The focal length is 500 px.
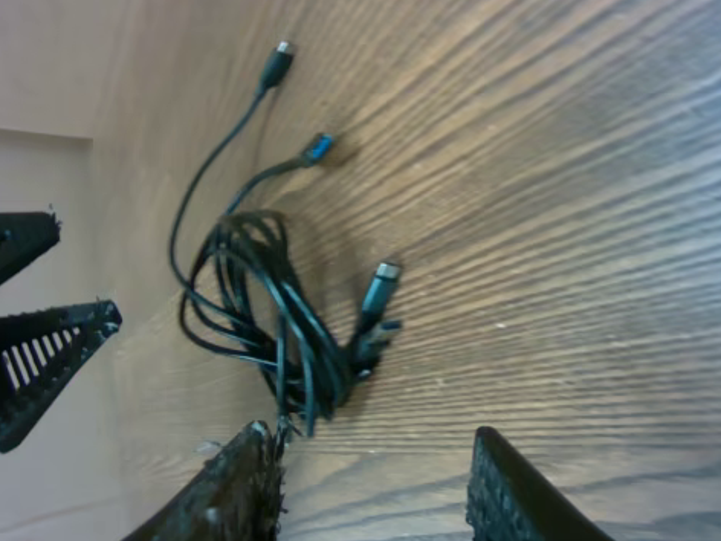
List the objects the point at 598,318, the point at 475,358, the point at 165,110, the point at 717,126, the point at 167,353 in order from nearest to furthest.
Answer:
the point at 717,126 → the point at 598,318 → the point at 475,358 → the point at 165,110 → the point at 167,353

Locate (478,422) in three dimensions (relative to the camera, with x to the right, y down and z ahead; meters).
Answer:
(0.047, 0.060, 0.192)

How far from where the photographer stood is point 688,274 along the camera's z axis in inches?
5.06

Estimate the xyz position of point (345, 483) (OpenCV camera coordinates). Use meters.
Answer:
(-0.008, 0.118, 0.274)

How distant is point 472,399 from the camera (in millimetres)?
194

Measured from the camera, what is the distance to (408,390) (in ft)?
0.741

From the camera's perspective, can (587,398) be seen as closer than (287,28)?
Yes

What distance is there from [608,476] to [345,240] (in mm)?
159

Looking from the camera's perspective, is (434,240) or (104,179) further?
(104,179)

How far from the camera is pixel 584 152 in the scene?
0.150 metres

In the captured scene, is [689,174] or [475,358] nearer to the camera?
[689,174]

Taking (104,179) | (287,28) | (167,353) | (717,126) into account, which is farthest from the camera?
(104,179)

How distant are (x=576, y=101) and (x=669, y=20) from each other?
31 mm

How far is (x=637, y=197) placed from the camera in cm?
13.8

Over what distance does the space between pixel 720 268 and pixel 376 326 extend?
0.486ft

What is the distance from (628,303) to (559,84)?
7.2 cm

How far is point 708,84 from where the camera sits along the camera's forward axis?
122 mm

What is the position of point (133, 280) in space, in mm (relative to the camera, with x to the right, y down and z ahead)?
(-298, 13, 667)

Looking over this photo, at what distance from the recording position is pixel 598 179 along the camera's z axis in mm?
147

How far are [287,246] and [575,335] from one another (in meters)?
0.193

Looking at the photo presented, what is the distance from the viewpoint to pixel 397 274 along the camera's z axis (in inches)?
8.93

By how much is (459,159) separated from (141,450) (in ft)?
2.193

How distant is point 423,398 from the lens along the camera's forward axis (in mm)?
217
